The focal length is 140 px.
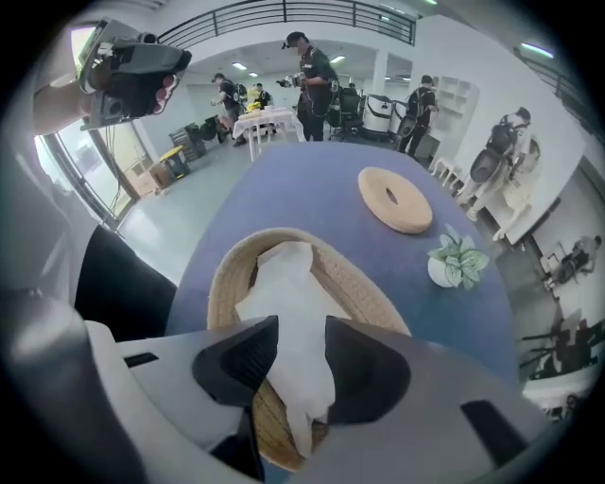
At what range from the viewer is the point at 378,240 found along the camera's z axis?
23.2 centimetres

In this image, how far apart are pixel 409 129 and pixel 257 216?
3372 mm

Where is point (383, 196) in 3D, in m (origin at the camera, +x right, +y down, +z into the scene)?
(0.177, -0.109, 0.281)

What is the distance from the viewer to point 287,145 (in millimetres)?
493

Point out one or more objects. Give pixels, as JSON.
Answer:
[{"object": "shallow woven basket", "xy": [226, 285]}, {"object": "crumpled white tissue", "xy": [283, 294]}]

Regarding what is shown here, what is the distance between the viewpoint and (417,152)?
2229mm

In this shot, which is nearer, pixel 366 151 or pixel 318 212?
pixel 318 212

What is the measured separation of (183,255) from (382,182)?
5.234ft

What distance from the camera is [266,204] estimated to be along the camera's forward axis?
291 millimetres

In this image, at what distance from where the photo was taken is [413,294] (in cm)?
17.6

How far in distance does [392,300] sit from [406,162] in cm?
54.4

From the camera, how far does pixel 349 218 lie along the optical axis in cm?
26.1

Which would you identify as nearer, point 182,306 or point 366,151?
point 182,306

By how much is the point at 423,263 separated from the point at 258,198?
1.150 feet

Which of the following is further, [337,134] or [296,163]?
[337,134]

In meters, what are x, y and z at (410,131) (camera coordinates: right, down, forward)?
(2.034, -2.146, 1.869)

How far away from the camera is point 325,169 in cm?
37.0

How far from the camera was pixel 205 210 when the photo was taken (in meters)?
1.464
